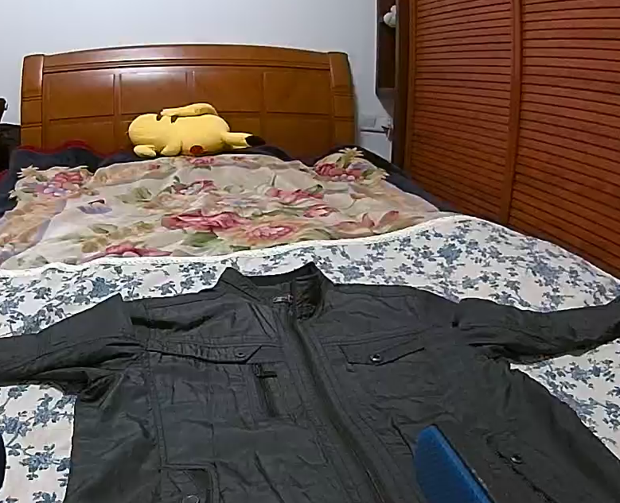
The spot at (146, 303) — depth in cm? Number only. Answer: 65.4
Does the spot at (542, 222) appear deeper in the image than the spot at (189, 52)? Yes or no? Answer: no
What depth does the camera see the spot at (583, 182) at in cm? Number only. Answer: 107.2
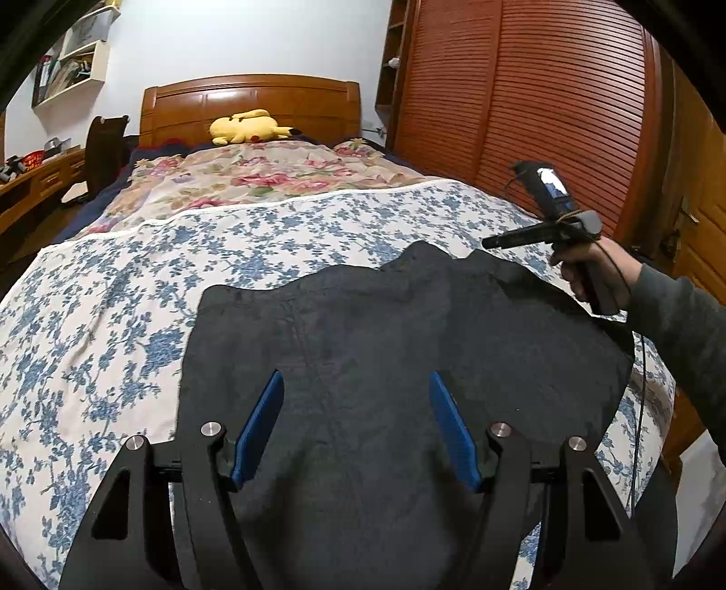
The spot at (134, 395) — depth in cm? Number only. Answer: 18.5
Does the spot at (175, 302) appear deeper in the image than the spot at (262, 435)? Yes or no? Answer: yes
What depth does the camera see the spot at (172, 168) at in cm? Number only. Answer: 95.4
